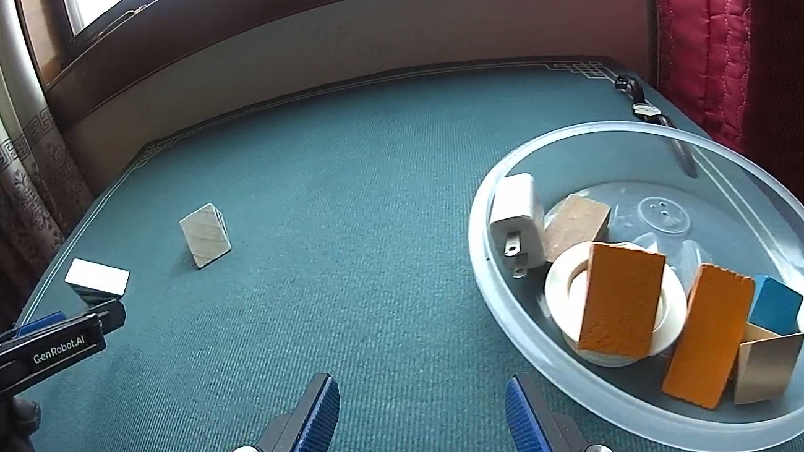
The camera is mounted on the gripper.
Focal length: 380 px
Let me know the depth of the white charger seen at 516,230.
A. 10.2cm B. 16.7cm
B.
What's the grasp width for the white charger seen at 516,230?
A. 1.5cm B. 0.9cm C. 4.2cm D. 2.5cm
D.
